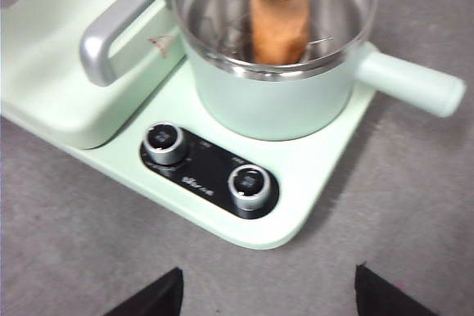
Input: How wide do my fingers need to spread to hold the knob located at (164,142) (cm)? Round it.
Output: 3 centimetres
